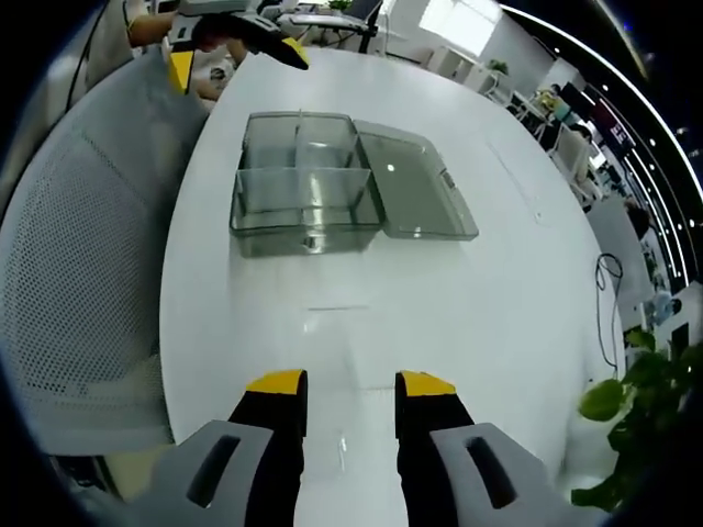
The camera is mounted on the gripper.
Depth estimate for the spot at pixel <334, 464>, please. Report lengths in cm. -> The spot at pixel <334, 464> sits about 13.2 centimeters away.
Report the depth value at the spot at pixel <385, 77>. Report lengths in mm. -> Close to 447 millimeters.
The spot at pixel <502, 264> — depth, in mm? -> Approximately 258 millimeters.
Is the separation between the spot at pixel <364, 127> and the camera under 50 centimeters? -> yes
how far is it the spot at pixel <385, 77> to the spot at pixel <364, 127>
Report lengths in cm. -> They're about 38.9 centimeters apart.
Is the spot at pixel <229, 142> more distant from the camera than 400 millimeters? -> no
